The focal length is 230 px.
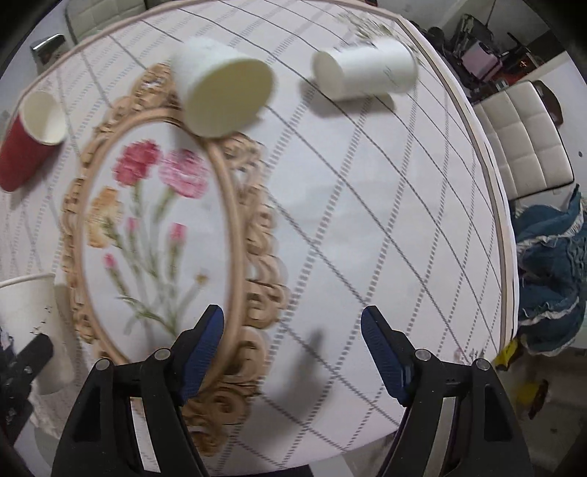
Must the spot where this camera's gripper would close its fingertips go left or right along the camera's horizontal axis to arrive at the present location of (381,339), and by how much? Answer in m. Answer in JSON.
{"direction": "right", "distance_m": 0.037}

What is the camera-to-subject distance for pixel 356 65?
13.8cm

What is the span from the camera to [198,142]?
6.38 inches

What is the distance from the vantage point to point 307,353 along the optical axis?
0.165 m

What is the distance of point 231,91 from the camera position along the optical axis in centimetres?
12.4

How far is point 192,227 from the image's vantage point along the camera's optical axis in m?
0.157

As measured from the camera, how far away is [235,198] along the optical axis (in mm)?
164

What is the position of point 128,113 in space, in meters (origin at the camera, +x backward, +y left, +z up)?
(-0.151, 0.164, 0.136)

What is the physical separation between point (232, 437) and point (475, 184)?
39.9 cm

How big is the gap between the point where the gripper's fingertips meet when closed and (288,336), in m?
0.046

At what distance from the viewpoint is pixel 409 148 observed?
0.648 feet

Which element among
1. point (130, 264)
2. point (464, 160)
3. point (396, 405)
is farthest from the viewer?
point (464, 160)

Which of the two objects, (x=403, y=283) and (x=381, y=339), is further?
(x=403, y=283)

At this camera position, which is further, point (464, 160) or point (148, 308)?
point (464, 160)

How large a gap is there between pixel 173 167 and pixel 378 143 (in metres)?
0.186

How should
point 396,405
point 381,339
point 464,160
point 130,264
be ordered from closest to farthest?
point 381,339 < point 130,264 < point 396,405 < point 464,160

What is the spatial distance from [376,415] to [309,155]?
25.6cm

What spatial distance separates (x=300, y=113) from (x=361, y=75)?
6.8cm

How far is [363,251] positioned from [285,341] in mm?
94

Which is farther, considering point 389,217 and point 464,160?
point 464,160

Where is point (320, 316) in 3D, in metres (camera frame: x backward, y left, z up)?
(-0.169, -0.022, -0.052)

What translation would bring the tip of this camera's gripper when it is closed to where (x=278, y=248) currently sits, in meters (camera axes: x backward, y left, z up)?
(-0.038, 0.011, 0.037)

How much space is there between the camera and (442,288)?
19.2 centimetres

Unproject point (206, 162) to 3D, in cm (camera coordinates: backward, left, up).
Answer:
(-16.2, 6.8, 6.9)

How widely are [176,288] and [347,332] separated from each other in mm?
138

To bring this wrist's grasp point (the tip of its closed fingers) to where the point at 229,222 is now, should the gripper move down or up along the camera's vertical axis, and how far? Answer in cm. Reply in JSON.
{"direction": "up", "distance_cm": 5.6}

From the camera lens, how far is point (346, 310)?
173mm
